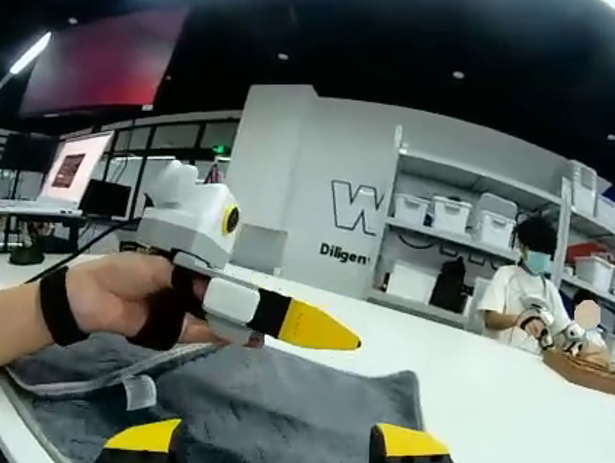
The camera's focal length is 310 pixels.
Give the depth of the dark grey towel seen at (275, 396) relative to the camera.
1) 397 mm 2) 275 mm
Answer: 2)
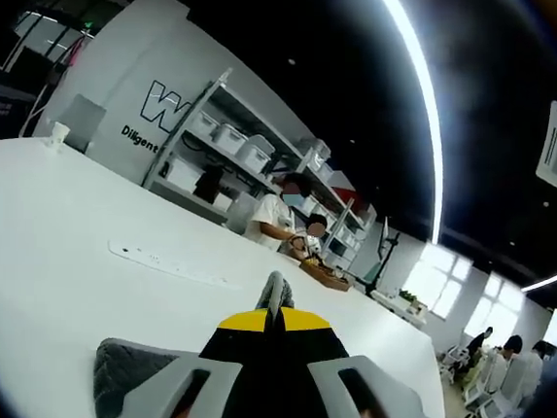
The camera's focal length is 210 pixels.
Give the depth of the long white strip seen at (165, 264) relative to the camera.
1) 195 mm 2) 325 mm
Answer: 2)
